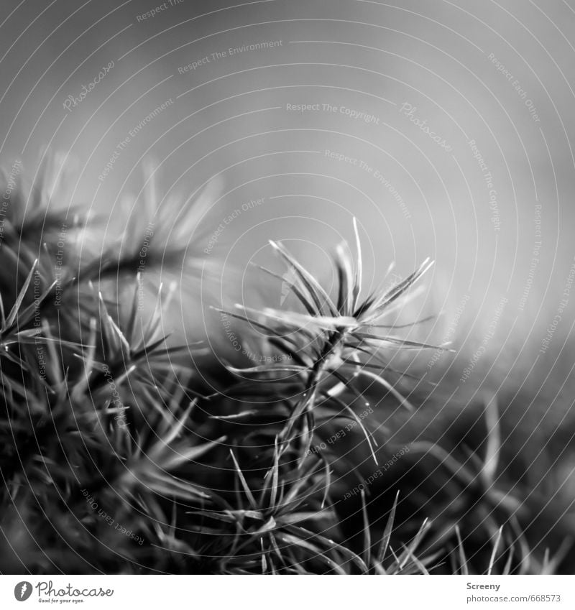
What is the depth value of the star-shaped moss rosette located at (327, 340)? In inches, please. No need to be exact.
approximately 2 in
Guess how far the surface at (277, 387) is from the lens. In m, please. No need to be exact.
approximately 0.06 m
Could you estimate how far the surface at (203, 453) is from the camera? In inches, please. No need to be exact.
approximately 2 in
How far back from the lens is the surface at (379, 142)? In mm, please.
approximately 58 mm
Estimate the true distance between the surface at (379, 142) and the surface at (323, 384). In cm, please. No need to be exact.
approximately 2 cm
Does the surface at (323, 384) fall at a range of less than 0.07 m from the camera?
yes
